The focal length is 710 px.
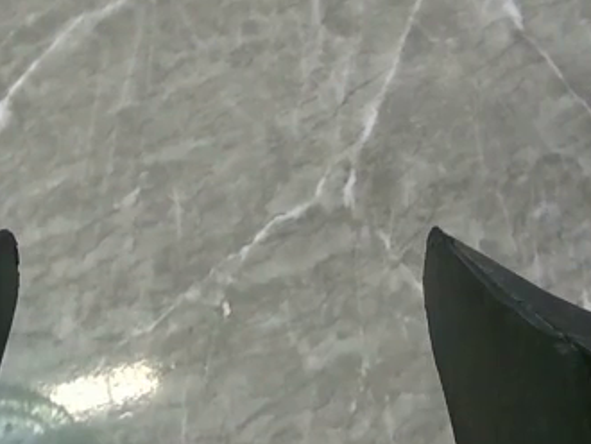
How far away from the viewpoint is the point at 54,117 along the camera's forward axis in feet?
1.346

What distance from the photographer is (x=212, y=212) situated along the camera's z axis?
0.387 meters

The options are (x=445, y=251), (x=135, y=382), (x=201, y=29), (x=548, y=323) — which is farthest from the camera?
(x=201, y=29)

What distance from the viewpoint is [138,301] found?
0.377 m

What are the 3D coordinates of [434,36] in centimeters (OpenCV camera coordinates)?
(7.9, -10.7, 40.5)

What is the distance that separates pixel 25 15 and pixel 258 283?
0.760 feet

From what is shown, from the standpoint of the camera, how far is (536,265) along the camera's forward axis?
1.205 feet

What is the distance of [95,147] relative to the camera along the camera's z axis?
0.403m

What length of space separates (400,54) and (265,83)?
0.258ft

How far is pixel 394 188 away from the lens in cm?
38.3

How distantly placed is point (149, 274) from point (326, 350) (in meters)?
0.102

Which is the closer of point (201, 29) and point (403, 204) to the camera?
point (403, 204)

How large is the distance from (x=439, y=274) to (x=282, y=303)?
0.771 ft

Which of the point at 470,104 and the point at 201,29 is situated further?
the point at 201,29

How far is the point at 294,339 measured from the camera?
0.366 meters

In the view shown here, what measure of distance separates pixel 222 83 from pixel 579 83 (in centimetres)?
19.8

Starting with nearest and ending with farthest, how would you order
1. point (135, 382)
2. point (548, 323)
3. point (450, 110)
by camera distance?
1. point (548, 323)
2. point (135, 382)
3. point (450, 110)

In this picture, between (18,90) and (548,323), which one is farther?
(18,90)

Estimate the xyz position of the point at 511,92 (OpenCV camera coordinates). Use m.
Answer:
(0.118, -0.072, 0.393)

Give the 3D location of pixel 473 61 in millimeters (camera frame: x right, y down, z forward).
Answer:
(100, -91, 399)

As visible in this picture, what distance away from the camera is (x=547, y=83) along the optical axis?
15.45 inches

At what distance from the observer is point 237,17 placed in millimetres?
418

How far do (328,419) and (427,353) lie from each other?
0.192 ft
